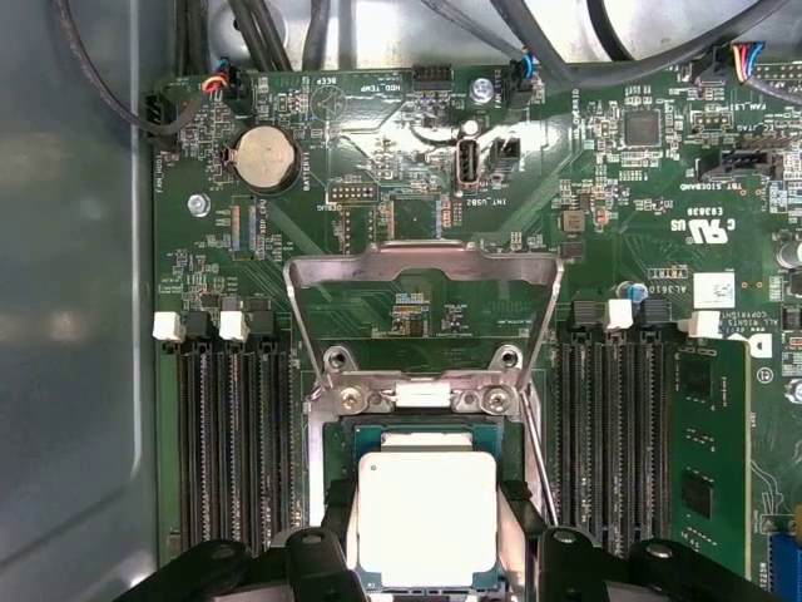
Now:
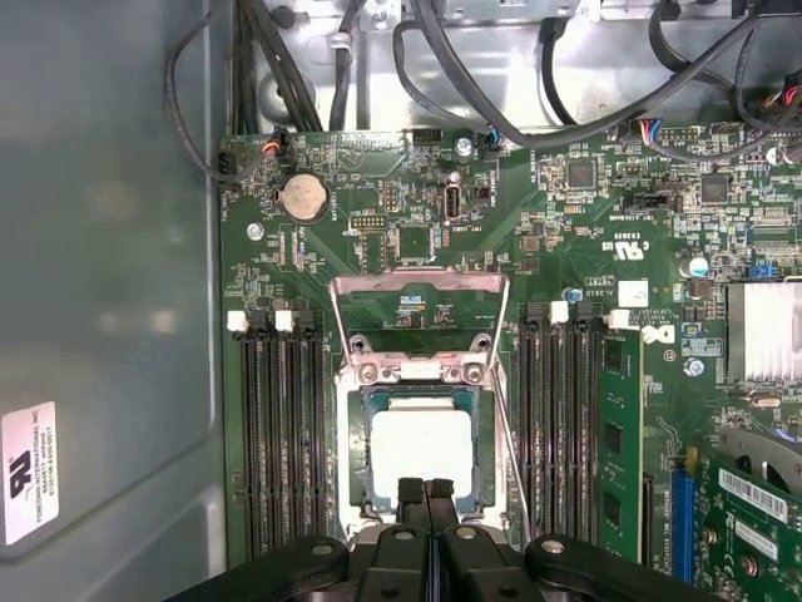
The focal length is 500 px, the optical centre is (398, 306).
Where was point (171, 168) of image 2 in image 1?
[62, 104]
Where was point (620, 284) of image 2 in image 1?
[697, 277]
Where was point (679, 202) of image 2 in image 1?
[779, 164]
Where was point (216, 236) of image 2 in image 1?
[146, 211]
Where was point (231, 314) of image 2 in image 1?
[158, 316]
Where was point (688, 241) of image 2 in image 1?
[790, 218]
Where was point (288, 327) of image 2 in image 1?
[238, 335]
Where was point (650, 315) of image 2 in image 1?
[738, 319]
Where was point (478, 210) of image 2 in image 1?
[501, 175]
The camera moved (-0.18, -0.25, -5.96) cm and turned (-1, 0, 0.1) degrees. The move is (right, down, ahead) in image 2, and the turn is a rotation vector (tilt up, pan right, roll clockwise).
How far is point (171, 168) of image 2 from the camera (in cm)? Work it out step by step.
In image 1: (62, 104)
Lens distortion: small
Corrected for the turn = (62, 104) rotated by (1, 0, -0.1) degrees = (59, 94)
Parallax in x = 59 − 171 = -112 px
Pixels from centre = 59 − 398 = -339 px
Depth = (focal length × move right − pixels from centre × move ahead) / parallax = (500 × (-0.18) − (-339) × (-5.96)) / (-112) = (-90 − 2020.44) / (-112) = -2110.44 / (-112) = 18.8 cm
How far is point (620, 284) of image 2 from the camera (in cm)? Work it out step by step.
In image 1: (697, 277)
Lens distortion: small
Corrected for the turn = (697, 277) rotated by (1, 0, -0.1) degrees = (697, 268)
Parallax in x = 697 − 620 = 77 px
Pixels from centre = 697 − 398 = 299 px
Depth = (focal length × move right − pixels from centre × move ahead) / parallax = (500 × (-0.18) − 299 × (-5.96)) / 77 = (-90 − (-1782.04)) / 77 = 1692.04 / 77 = 22.0 cm
